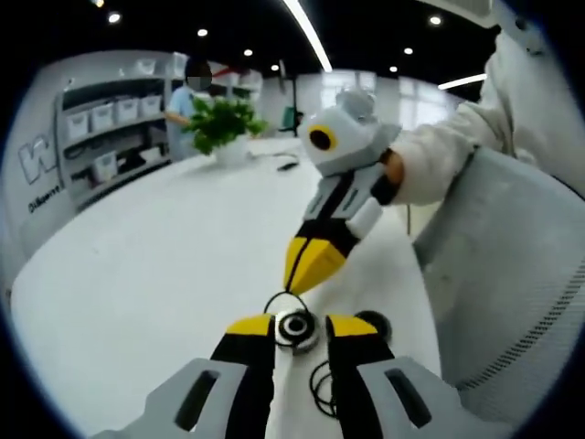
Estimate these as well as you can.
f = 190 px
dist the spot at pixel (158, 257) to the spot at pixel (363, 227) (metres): 0.297
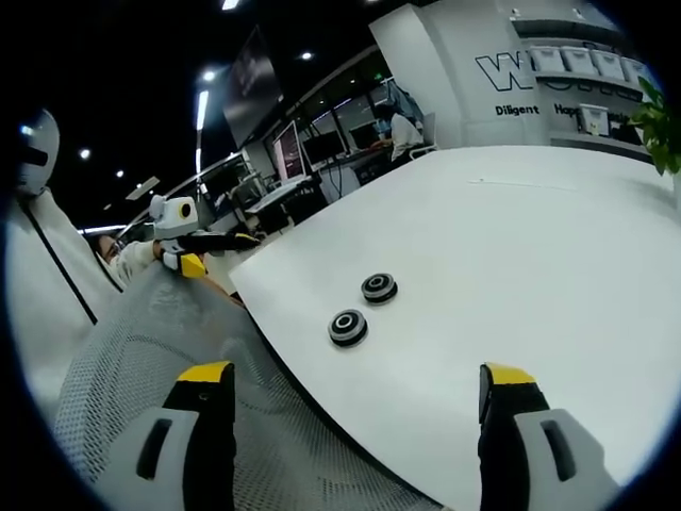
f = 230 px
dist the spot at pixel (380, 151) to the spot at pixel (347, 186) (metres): 0.525
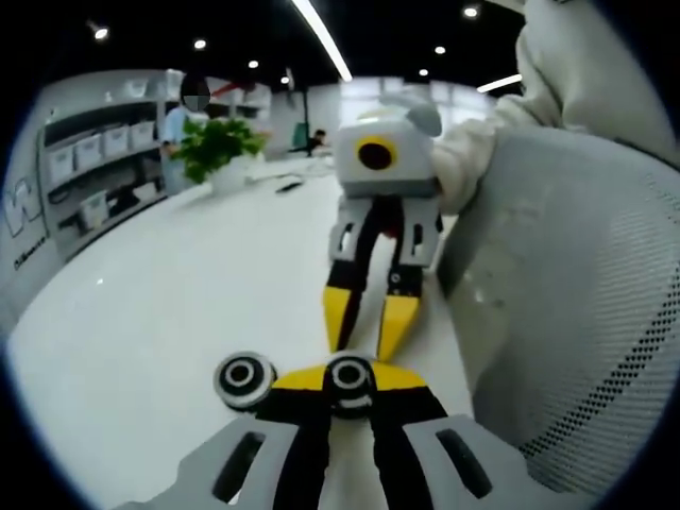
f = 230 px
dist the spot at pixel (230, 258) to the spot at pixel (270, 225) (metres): 0.119
